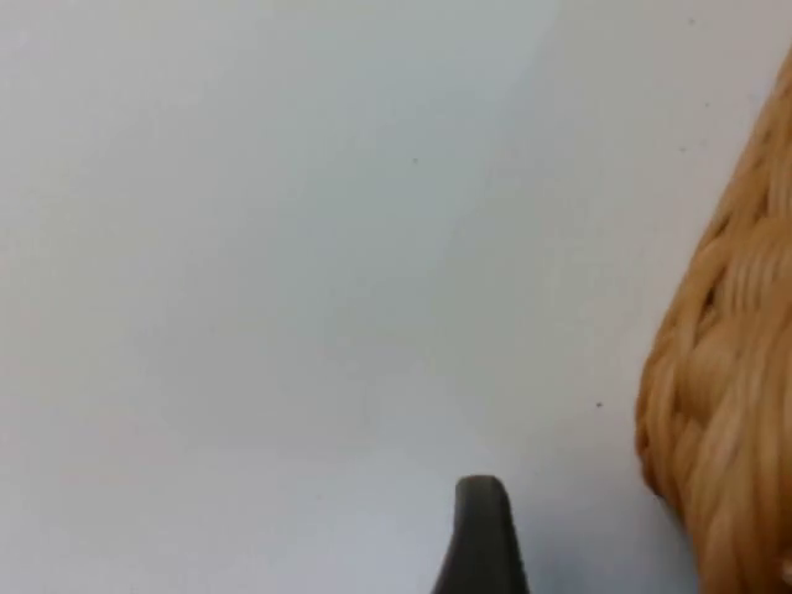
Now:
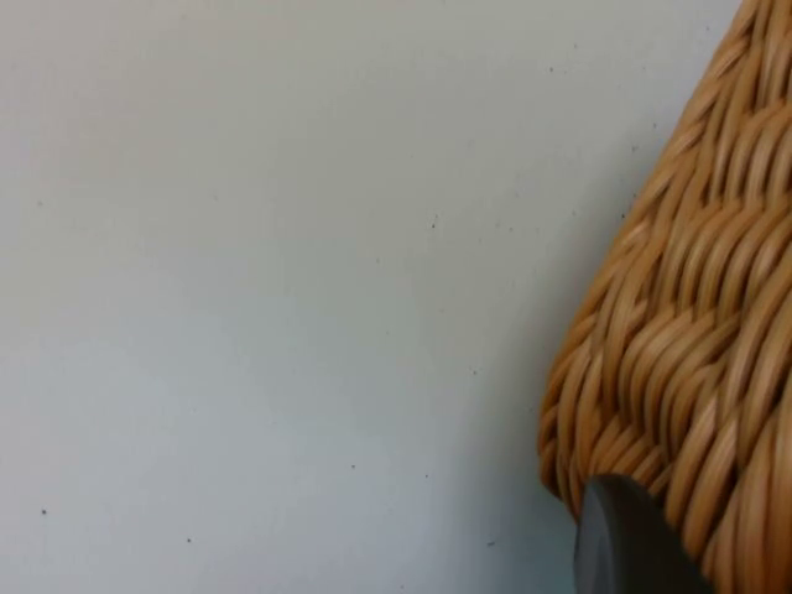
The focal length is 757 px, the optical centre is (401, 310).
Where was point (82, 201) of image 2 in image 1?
[182, 550]
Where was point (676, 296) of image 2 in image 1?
moved
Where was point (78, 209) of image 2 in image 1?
[182, 560]
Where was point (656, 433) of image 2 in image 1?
moved
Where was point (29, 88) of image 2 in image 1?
[87, 463]
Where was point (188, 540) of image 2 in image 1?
out of view
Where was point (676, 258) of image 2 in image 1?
moved
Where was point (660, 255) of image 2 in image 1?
moved
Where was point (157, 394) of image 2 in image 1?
out of view
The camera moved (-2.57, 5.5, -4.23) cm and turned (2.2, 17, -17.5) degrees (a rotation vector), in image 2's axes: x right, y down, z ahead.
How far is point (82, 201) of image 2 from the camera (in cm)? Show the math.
Same point in image 1: (182, 550)
Lens distortion: small
Without the rotation = (182, 550) rotated by (-2.2, -17, 17.5) degrees = (-178, 495)
Disparity in y = 495 - 201 = 294 px
Pixels from centre = 495 - 310 = 185 px
Depth = (focal length * move down - pixels from centre * move ahead) / disparity = (757 * 5.5 - 185 * (-4.23)) / 294 = (4163.5 - (-782.55)) / 294 = 4946.05 / 294 = 16.8 cm
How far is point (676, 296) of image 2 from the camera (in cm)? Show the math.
Same point in image 1: it moved, so can't triangulate
Depth ~ 15.3 cm
